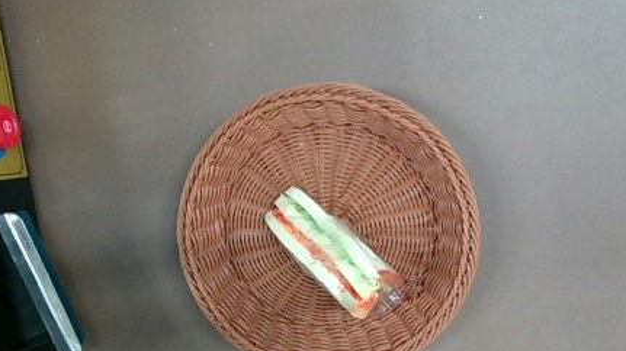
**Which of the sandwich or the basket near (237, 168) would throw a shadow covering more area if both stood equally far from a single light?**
the basket

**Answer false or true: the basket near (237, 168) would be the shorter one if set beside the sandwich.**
false

